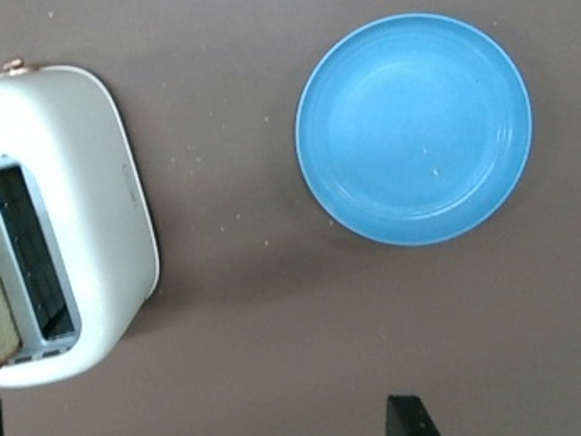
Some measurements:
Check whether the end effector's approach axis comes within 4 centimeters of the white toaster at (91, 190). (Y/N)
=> N
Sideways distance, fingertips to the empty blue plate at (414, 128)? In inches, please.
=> 6 inches to the right, more or less.
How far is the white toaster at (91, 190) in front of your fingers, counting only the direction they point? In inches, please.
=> Still 12 inches.
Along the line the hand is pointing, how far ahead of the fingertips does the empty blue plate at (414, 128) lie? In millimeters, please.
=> 412 millimeters along the approach axis.
